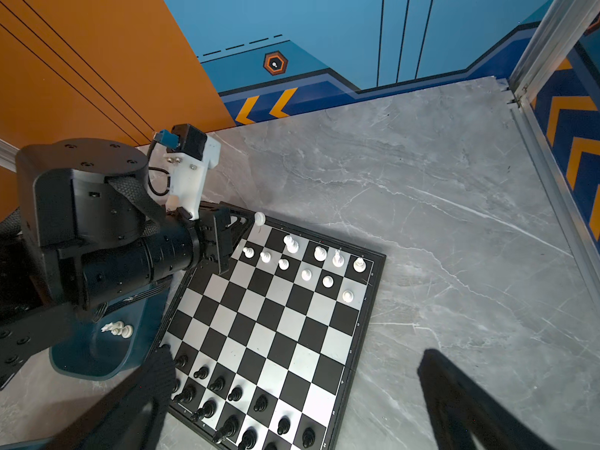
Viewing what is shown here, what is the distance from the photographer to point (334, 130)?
0.516 metres

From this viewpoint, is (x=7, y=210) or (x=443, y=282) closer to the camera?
(x=443, y=282)

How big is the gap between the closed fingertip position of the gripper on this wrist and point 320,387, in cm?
30.2

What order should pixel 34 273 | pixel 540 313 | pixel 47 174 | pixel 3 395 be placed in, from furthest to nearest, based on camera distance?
pixel 3 395, pixel 540 313, pixel 34 273, pixel 47 174

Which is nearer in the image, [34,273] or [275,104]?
[34,273]

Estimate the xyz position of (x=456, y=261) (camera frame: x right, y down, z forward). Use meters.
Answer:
(0.235, 0.052, 0.387)

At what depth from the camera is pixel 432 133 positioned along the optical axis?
467 mm

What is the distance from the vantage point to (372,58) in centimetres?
45.8

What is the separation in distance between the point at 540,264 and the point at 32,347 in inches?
21.68

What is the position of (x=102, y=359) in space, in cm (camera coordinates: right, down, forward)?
(-34.8, 22.0, 44.4)

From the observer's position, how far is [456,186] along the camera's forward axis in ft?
1.392

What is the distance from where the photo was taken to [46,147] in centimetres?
15.9

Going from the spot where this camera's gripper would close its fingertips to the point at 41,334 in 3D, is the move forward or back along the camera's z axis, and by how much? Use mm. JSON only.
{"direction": "forward", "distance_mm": 69}

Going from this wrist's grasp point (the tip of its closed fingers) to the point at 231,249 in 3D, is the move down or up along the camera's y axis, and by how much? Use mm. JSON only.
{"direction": "up", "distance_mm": 23}

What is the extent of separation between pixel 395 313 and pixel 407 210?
158mm

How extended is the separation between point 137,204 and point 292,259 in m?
0.268

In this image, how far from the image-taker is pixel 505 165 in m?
0.419

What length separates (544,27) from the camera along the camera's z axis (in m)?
0.407

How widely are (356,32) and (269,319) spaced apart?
0.462 metres

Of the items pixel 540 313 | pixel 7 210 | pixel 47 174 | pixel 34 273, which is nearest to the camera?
pixel 47 174

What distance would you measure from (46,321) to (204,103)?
19.10 inches

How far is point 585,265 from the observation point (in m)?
0.353

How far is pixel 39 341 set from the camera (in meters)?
0.165

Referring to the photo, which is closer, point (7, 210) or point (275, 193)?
point (275, 193)

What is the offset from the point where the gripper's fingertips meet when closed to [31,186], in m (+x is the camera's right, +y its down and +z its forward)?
(-0.152, -0.069, 0.046)

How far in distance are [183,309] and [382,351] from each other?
32.5 cm

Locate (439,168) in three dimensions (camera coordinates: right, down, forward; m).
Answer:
(0.242, -0.093, 0.441)
